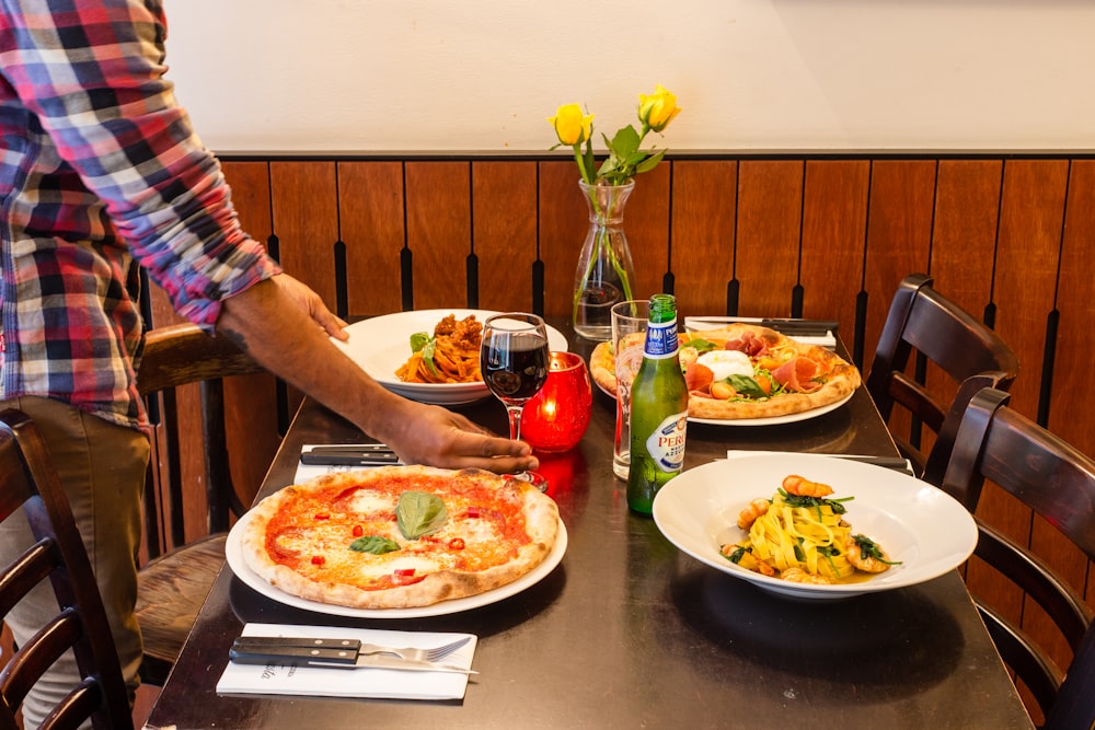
(1) Given the white paper napkin at (350, 676) and the white pasta bowl at (868, 512), return the one farther from the camera.
Solution: The white pasta bowl
(2) Which is at less depth: the white round plate at (385, 614) or the spot at pixel (808, 263)?
Solution: The white round plate at (385, 614)
(3) Is the margherita pizza at (399, 536) farther from the camera than the flatbread with prosciutto at (749, 373), or is it the other way around?
Solution: The flatbread with prosciutto
(4) Estimate the distance that separates the margherita pizza at (399, 536) and the white round plate at (385, 614). Answer in m.
Solution: About 0.15 meters
(5) For this image, determine the depth of the spot at pixel (425, 286). Answer in m.
Solution: About 2.57 meters
(6) quick q: the spot at pixel (873, 558) farther from cam than the spot at pixel (1048, 362)?
Solution: No
(7) The white pasta bowl at (868, 512) and the white paper napkin at (350, 676): distance, in m?
Solution: About 0.54 meters
